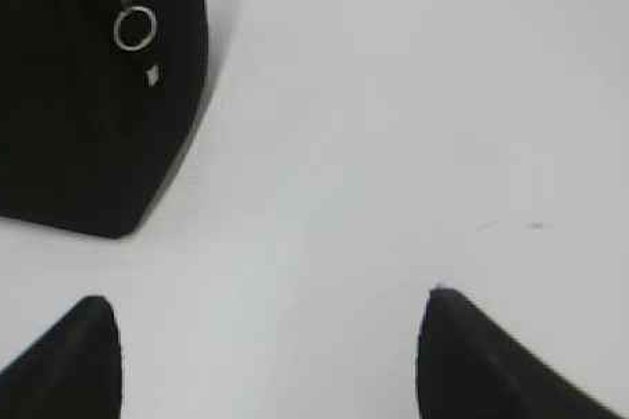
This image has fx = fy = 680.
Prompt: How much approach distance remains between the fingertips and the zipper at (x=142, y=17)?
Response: 259 millimetres

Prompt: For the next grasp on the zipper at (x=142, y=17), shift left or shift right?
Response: left

